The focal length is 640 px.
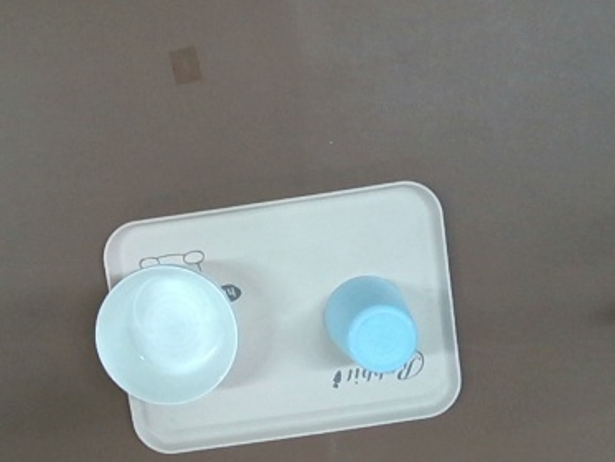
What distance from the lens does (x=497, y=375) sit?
0.61 meters

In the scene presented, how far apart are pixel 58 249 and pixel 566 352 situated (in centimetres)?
47.7

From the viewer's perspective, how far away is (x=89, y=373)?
576 millimetres

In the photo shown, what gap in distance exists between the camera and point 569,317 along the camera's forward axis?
610mm

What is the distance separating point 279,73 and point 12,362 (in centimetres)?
36.1

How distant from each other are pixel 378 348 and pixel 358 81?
233 millimetres

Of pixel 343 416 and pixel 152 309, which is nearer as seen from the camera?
pixel 152 309

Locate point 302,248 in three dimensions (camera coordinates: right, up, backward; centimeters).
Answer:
(-0.6, -1.6, -58.1)

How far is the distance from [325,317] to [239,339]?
8.1 centimetres

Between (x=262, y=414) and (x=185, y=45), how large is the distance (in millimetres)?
343

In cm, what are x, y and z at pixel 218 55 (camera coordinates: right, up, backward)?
(-7.9, 15.4, -55.9)

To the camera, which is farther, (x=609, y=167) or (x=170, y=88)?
(x=609, y=167)

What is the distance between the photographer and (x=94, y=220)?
1.849ft

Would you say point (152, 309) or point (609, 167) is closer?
point (152, 309)

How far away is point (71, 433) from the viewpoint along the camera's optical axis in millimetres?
580

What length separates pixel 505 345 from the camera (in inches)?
23.93

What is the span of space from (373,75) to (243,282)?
0.713 ft

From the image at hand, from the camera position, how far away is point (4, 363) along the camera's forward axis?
1.864ft

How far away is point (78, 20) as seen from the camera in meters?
0.55

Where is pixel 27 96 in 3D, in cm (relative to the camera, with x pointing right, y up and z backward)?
(-24.9, 12.0, -54.8)

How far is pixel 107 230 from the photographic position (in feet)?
1.85
